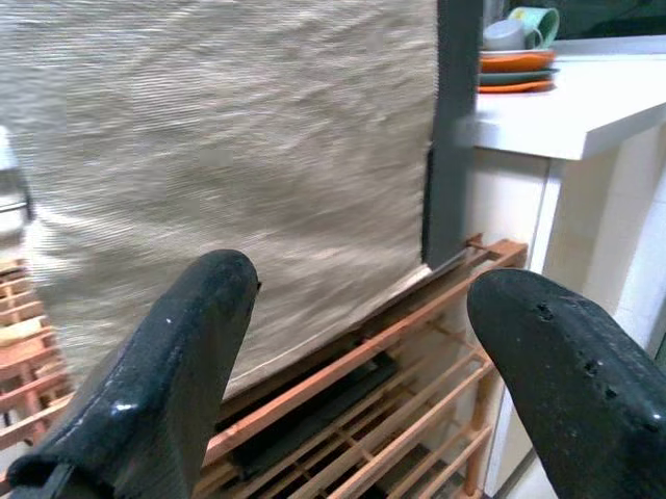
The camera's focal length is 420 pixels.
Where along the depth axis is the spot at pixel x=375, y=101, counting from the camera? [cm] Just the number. 34.1
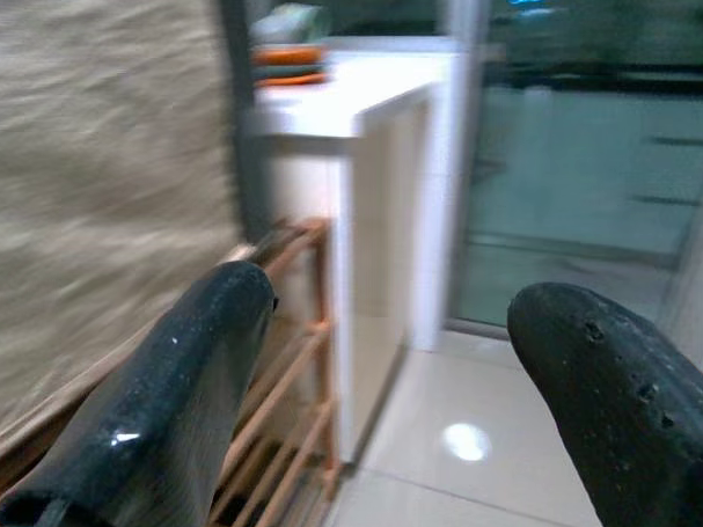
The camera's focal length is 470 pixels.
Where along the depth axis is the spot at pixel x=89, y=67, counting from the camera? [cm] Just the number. 34.0
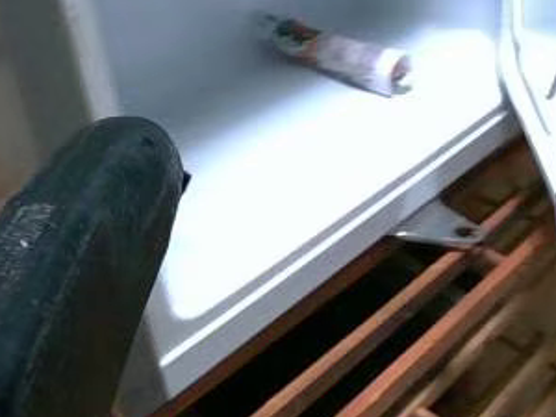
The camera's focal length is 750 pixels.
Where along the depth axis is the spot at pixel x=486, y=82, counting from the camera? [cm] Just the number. 45.4
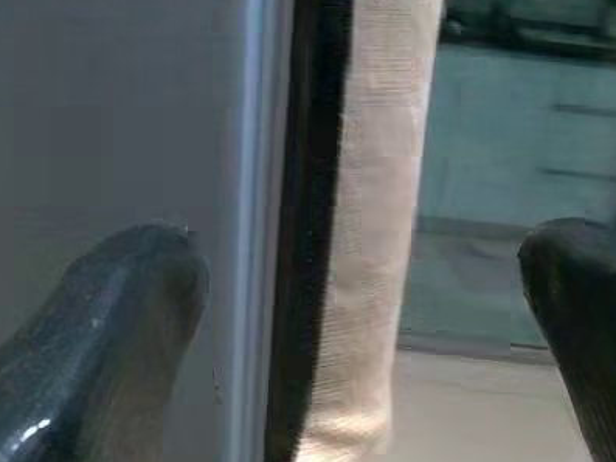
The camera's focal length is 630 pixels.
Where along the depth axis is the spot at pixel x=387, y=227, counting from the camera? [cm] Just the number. 15.0
